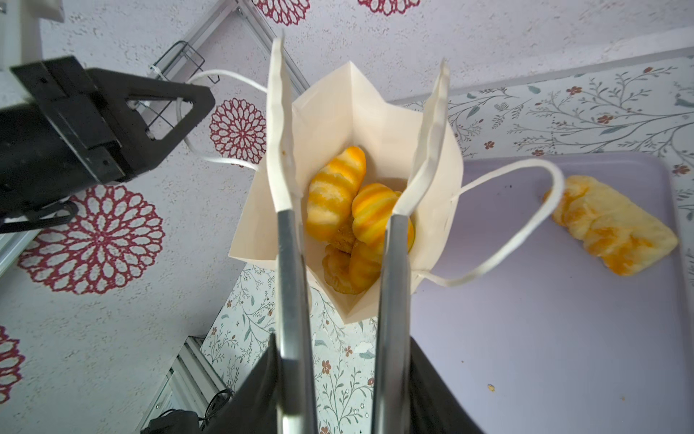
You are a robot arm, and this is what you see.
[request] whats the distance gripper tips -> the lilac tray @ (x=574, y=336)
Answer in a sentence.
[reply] It's 0.311 m.
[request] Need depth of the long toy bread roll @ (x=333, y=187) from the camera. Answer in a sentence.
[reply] It's roughly 0.273 m from the lens.
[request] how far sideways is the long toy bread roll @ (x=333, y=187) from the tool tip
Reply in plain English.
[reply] For the long toy bread roll @ (x=333, y=187): 0.009 m to the left.
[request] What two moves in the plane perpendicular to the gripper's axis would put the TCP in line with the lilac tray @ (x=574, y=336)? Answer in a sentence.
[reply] Aligning the claw with the lilac tray @ (x=574, y=336) in the tool frame takes 0.251 m to the right and 0.145 m down.
